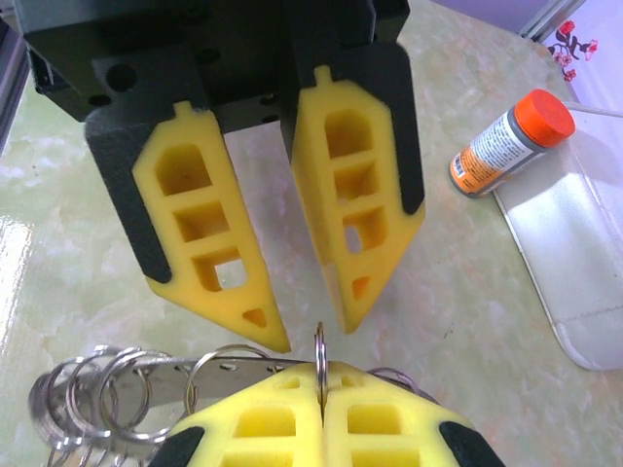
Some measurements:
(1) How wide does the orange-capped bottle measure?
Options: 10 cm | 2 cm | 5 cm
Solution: 5 cm
